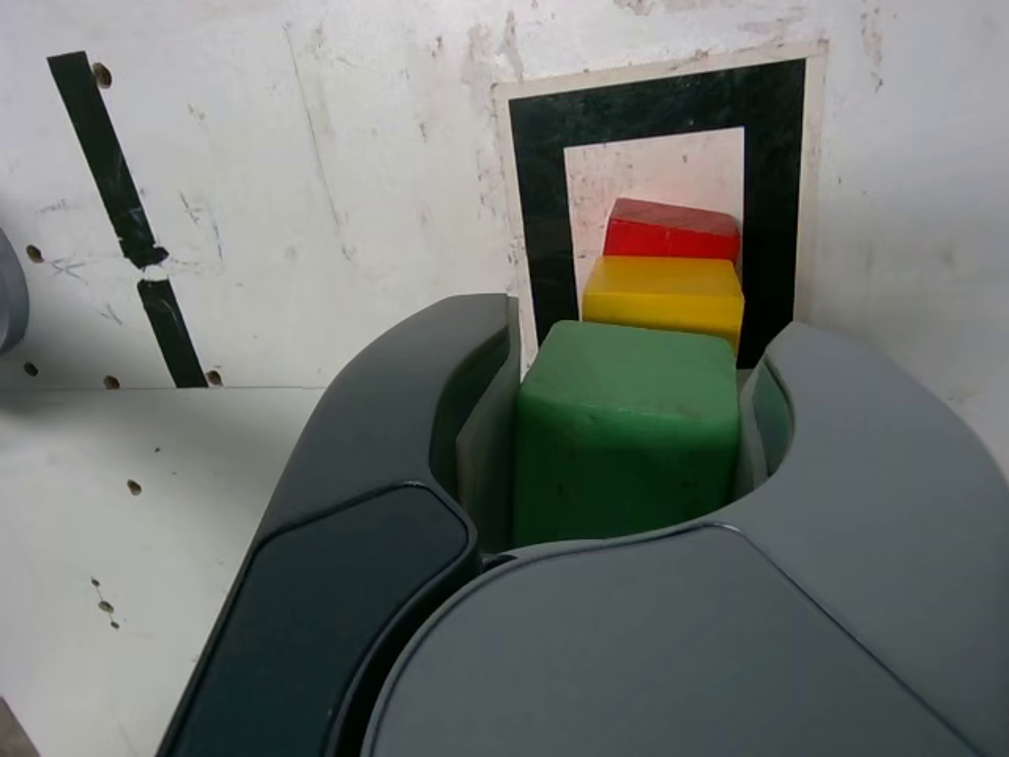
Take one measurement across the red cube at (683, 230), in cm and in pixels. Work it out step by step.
Real span ≈ 4.0 cm
Opposite edges: (607, 226), (737, 234)
Span in the image = √((737 - 607)² + (234 - 226)²) = 130 px
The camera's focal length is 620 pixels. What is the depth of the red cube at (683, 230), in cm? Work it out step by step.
Distance from the camera = focal length · real span / span in the image = 620 · 4.0 / 130 = 19.1 cm
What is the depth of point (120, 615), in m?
0.42
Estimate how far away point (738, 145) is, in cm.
20.6
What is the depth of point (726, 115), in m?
0.20
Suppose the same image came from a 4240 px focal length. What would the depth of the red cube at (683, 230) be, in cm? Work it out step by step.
Distance from the camera = focal length · real span / span in the image = 4240 · 4.0 / 130 = 130.5 cm
